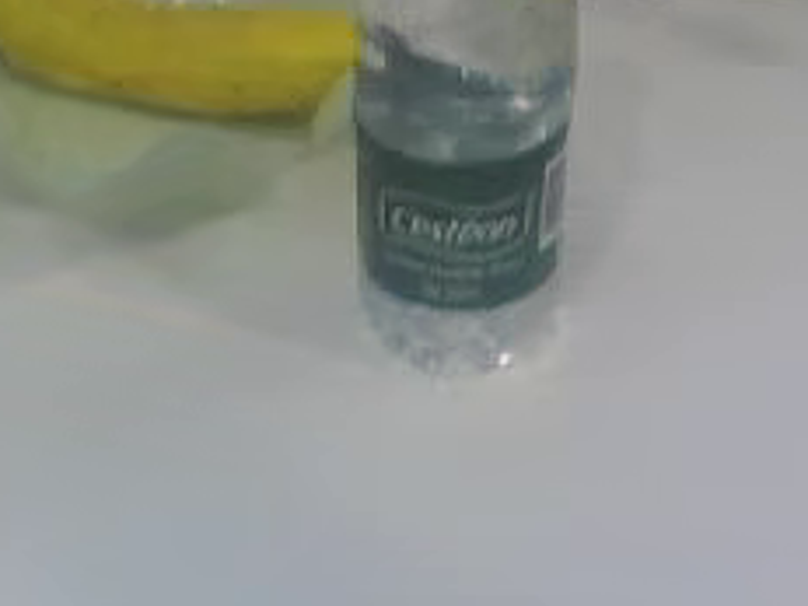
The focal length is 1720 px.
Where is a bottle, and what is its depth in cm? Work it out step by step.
Location: (470, 1)
Endpoints: (364, 52), (570, 67)
Apparent size = sqrt((570 - 364)^2 + (67 - 52)^2) = 207 px
Real size: about 5.3 cm
Distance = focal length * real size / apparent size = 1720 * 5.3 / 207 = 44.0 cm
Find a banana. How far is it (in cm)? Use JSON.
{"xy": [82, 36], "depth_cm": 61.5}
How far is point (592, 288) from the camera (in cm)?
53.5
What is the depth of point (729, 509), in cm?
46.3
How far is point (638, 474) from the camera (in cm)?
47.5
